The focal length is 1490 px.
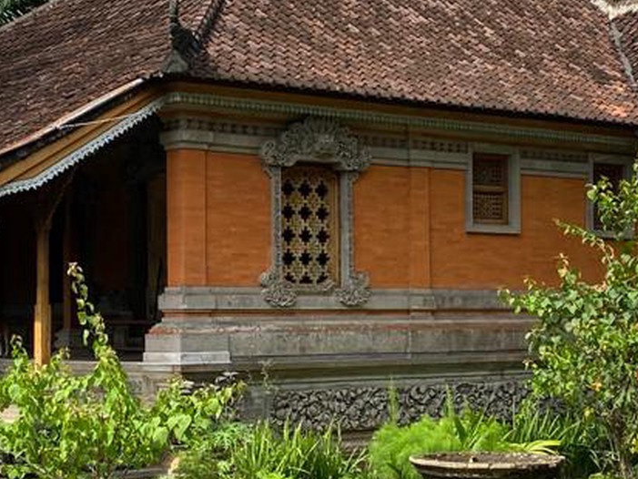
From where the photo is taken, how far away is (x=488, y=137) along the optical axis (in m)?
16.6

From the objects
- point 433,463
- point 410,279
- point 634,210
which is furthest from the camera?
point 410,279

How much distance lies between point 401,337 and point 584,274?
288 centimetres

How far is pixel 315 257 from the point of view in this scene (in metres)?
15.2

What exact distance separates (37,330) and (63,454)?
5.55 metres

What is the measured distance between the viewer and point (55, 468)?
8.58 meters

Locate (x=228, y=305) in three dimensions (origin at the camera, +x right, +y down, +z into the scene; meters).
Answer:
(-0.87, 0.64, 14.35)

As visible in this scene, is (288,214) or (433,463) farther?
(288,214)

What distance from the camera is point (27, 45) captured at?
18029 millimetres

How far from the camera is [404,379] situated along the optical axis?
15.6 meters

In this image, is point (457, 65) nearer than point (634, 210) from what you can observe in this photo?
No

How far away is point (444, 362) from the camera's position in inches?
630

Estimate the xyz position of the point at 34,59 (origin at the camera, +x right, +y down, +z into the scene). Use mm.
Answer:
(-3271, -2064, 17108)

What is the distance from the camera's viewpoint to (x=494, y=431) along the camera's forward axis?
10154 mm

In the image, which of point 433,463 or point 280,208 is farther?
point 280,208

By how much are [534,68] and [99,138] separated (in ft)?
21.4

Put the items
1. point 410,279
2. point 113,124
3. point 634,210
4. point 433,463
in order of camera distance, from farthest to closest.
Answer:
point 410,279
point 113,124
point 634,210
point 433,463

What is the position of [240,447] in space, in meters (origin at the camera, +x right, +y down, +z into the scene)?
(-0.55, 1.46, 10.48)

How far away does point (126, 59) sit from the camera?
49.1 ft

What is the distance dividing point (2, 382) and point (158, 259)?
8110 mm

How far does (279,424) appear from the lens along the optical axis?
1436 centimetres

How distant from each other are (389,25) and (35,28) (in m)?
4.69

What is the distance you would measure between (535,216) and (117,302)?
489 centimetres
